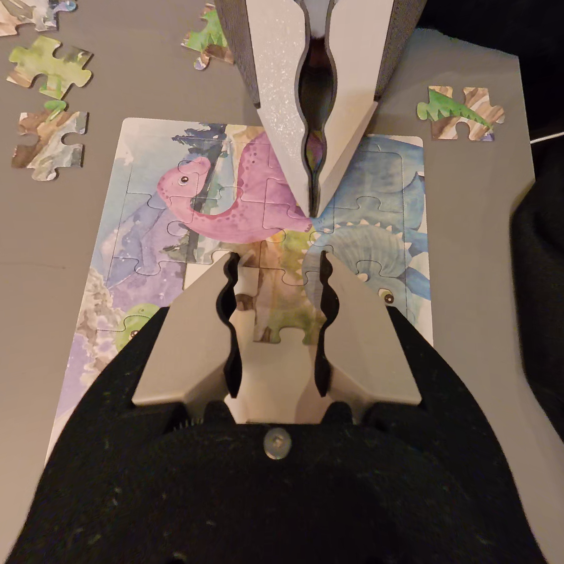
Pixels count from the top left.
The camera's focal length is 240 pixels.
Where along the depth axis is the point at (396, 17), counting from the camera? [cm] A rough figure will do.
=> 10 cm
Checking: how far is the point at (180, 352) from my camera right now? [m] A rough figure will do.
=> 0.08 m
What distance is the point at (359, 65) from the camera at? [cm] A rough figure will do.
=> 11 cm
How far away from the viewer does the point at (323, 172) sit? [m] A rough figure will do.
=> 0.13 m
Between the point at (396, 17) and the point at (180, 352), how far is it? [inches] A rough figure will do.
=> 6 in
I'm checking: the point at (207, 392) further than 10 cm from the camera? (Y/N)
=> N
